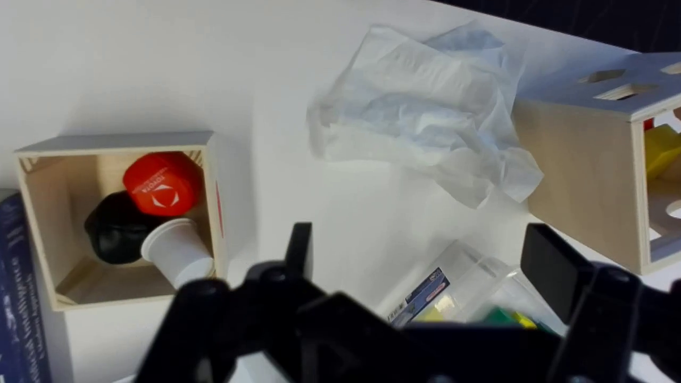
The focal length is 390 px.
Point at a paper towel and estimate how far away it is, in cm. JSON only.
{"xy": [421, 112], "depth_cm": 37.4}
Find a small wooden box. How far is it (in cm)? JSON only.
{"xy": [117, 144], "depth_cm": 30.9}
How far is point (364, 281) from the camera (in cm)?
44.2
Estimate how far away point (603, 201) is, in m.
0.330
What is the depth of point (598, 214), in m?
0.342
